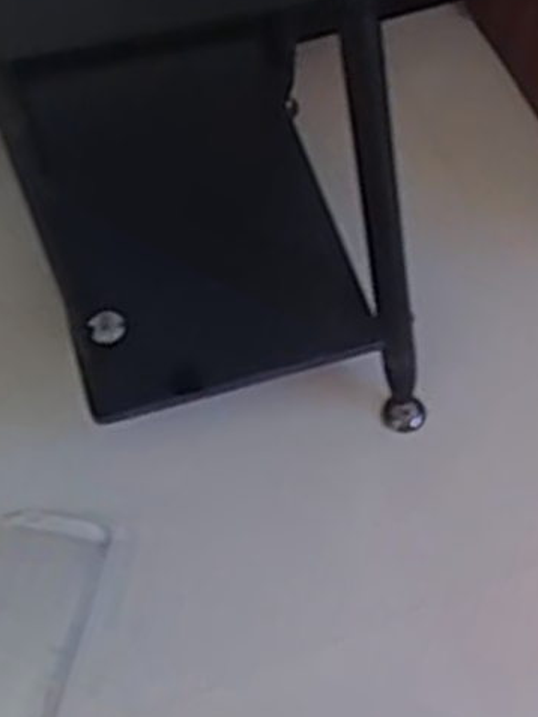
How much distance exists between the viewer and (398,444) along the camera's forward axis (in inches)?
48.95

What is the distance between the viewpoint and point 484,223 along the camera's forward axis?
4.270ft

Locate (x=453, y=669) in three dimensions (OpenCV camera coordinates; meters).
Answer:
(0.197, 0.332, 1.215)

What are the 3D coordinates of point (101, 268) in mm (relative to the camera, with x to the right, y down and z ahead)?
(-170, -93, 1172)

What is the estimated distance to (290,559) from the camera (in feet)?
4.04

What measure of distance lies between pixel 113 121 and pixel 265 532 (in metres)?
0.46

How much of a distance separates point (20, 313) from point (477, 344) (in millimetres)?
665

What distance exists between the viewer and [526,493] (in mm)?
1229

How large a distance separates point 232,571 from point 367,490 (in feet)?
0.55

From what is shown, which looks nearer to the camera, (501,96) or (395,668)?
(395,668)

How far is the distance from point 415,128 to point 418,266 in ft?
0.69

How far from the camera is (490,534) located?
123.0 cm

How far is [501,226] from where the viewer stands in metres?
1.31

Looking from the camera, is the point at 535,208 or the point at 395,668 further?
the point at 535,208

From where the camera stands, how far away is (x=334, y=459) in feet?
4.08

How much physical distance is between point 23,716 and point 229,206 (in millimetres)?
542

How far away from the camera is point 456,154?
137.2 cm

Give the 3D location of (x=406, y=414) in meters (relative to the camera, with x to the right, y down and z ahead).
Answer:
(0.152, 0.061, 1.244)

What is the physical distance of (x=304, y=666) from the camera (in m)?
1.21

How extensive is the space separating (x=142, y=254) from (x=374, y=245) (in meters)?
0.24

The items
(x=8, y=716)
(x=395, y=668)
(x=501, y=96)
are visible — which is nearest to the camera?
(x=8, y=716)

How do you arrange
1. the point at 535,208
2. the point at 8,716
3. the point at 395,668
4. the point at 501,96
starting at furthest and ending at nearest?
the point at 501,96 → the point at 535,208 → the point at 395,668 → the point at 8,716

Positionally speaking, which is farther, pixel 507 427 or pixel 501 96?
pixel 501 96
